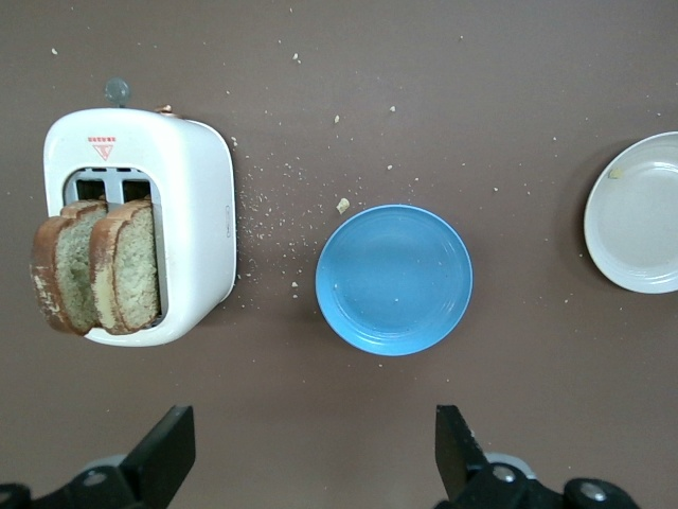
After a vertical cut through the gripper's center, which piece, right or left, should I keep to get rid of the white toaster?
Answer: Right.
Where should a robot be, left or right of the white toaster, to pull it away from the side edge of the picture it's nearest?
Answer: Right.
